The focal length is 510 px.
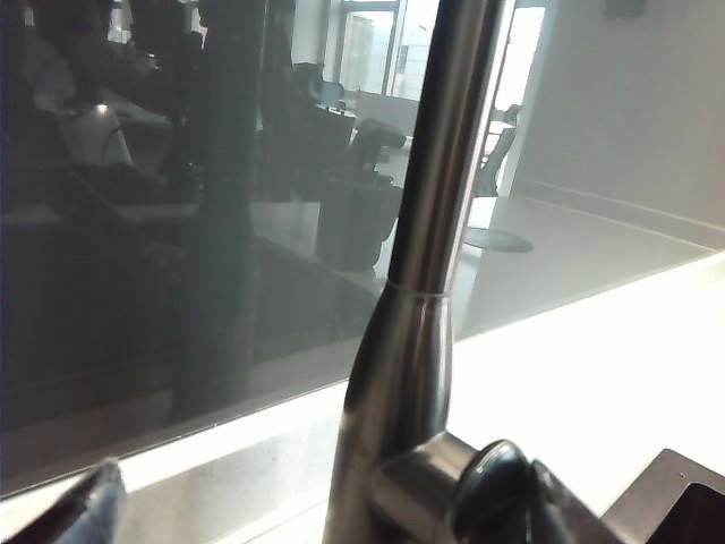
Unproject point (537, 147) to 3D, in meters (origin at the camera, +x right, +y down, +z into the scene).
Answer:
(0.117, -0.089, 0.366)

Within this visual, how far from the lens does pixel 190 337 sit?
0.22m

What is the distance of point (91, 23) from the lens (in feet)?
0.54

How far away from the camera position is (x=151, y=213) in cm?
19.5

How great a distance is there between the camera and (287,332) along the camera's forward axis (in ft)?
0.84

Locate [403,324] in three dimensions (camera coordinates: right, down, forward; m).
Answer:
(0.011, 0.018, 0.178)

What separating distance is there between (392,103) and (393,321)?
0.13m

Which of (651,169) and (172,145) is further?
(651,169)

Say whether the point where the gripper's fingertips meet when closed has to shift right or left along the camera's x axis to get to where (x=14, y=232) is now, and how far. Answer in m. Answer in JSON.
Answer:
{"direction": "left", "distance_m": 0.107}

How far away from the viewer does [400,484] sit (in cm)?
17.7

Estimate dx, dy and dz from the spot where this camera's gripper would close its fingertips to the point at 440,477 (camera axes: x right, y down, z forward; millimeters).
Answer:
(32, 30, 78)

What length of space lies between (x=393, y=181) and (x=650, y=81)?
12.70 inches

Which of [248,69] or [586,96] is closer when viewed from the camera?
[248,69]

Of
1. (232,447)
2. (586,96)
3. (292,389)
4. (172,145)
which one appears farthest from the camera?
(586,96)

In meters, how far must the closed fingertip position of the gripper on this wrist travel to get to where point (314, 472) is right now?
0.18

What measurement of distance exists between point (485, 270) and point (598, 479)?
0.15 metres

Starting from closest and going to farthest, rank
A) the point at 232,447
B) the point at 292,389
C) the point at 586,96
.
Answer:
the point at 232,447, the point at 292,389, the point at 586,96

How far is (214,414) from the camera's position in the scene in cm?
24.1

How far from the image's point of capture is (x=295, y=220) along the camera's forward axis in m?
0.24

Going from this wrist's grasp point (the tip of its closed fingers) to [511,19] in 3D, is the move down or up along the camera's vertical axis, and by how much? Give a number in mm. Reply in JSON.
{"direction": "up", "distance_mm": 114}

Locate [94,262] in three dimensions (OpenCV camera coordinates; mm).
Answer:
(-101, -4, 188)

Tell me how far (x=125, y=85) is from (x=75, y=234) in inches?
2.13

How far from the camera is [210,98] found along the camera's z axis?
197mm

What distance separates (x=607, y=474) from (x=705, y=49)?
0.46 m

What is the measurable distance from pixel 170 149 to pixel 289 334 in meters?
0.11

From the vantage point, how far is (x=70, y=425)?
7.89 inches
